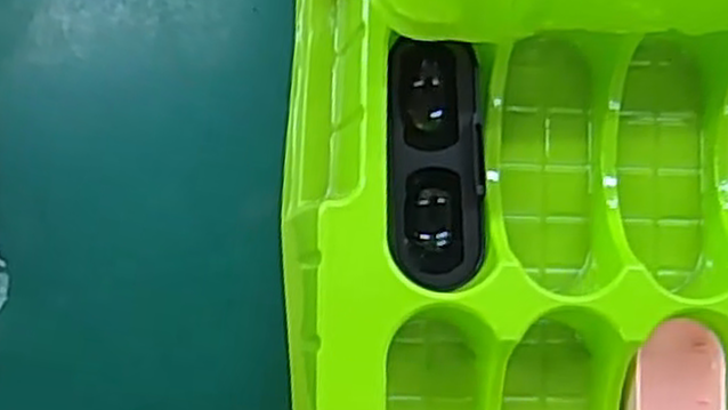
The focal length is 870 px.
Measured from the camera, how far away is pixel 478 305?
205 mm

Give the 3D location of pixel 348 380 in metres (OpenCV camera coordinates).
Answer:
(-0.004, 0.041, 0.198)

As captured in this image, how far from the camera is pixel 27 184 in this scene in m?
0.22

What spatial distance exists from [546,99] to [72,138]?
124mm

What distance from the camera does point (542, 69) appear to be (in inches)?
9.35

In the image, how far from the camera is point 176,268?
0.23 m

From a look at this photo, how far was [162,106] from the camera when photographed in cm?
23.2

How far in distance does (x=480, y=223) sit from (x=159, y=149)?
86 mm

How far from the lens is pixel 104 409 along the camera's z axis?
0.748ft

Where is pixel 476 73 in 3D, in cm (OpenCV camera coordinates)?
(2.8, -3.2, 22.2)

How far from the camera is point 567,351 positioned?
0.23 meters

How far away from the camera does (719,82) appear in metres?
0.23

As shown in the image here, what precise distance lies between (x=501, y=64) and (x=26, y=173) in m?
0.12

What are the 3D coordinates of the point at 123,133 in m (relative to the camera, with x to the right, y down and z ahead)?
(-0.062, -0.018, 0.229)

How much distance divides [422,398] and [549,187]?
65mm

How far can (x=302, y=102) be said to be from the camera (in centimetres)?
23.1
